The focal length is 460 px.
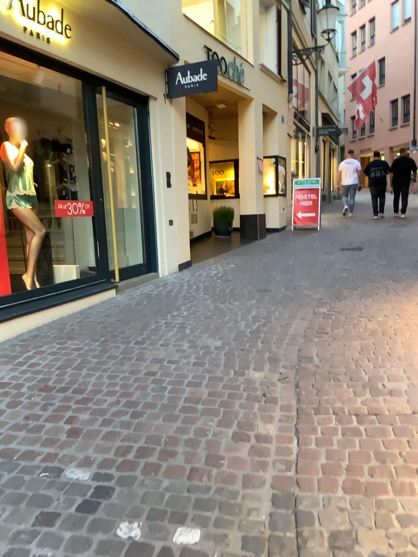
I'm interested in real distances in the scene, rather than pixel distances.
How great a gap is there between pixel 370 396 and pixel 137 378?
4.61ft

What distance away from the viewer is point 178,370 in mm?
3092

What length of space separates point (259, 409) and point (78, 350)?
1550mm

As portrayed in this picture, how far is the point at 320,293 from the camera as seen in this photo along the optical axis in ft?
15.9

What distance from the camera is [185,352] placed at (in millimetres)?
3398

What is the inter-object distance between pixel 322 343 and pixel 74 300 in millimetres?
2456

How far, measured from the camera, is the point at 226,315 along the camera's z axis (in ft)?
14.0

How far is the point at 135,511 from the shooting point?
179 centimetres

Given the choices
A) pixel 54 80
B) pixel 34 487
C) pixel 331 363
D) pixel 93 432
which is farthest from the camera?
pixel 54 80

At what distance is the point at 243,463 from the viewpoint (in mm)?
2086

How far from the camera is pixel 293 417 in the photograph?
2.46 metres

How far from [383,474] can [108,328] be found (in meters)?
2.59

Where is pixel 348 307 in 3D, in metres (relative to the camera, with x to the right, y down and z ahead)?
(1.31, 0.32, 4.32)

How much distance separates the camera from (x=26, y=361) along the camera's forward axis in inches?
129

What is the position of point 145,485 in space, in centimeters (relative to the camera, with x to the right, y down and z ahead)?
(-26, 89, 194)

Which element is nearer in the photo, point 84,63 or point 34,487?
point 34,487

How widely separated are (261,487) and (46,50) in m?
3.97

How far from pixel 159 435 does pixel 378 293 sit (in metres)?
3.09

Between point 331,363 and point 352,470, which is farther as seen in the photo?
point 331,363

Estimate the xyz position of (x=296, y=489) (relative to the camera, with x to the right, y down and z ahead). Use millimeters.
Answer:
(360, 890, 1901)

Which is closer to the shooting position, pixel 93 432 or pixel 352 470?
pixel 352 470

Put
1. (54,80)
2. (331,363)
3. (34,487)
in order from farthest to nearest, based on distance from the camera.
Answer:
(54,80) > (331,363) > (34,487)

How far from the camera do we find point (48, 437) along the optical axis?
2314 mm
